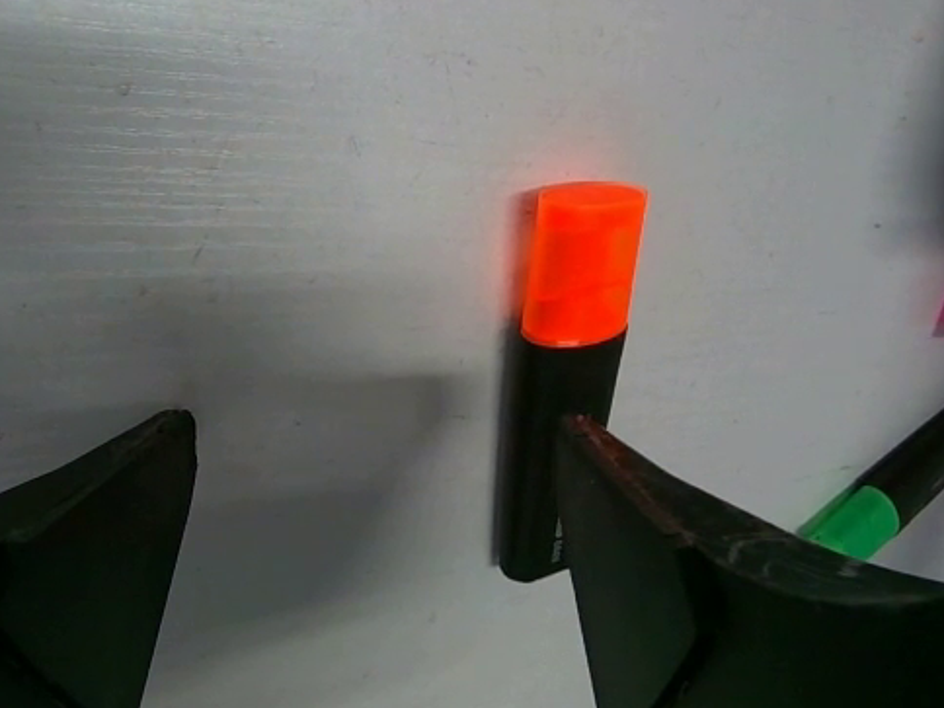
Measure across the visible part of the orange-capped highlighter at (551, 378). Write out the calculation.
Real size ≈ 2.5 cm
Edge pixels: (508, 372), (614, 389)
Size in pixels = sqrt((614 - 508)^2 + (389 - 372)^2) = 107 px
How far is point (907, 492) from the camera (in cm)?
27.9
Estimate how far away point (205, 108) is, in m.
0.13
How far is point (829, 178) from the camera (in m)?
0.21
